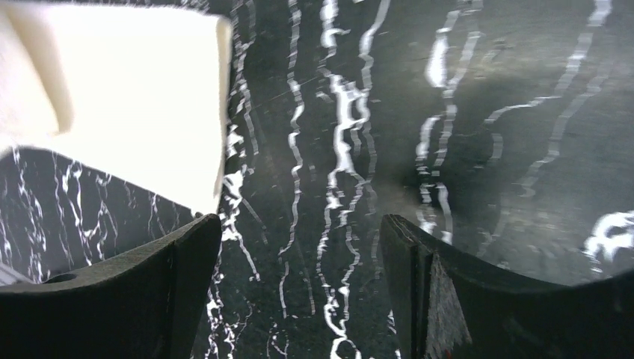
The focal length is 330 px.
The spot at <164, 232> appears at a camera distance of 32 cm.
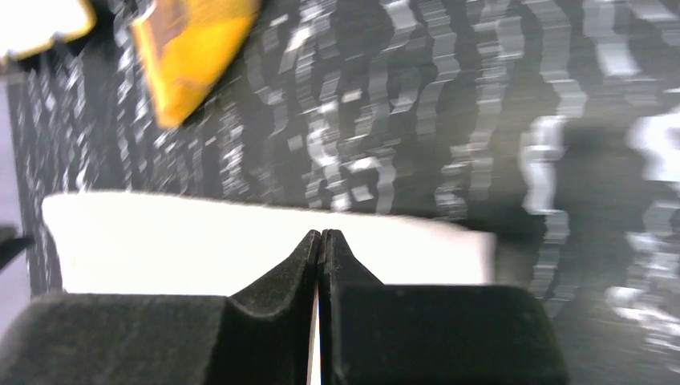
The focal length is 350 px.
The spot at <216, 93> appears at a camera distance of 31 cm.
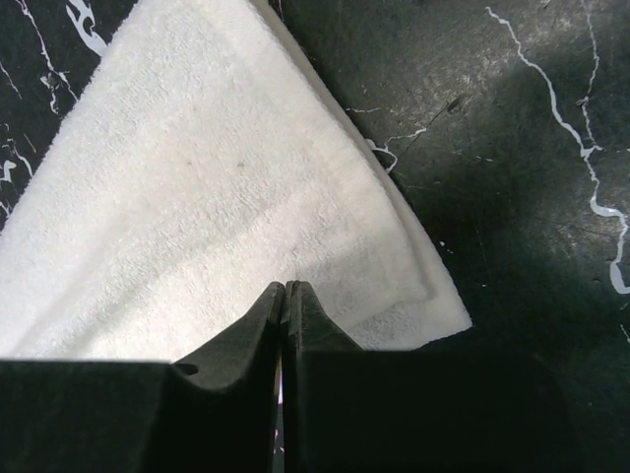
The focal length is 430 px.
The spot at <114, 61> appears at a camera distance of 17 cm.
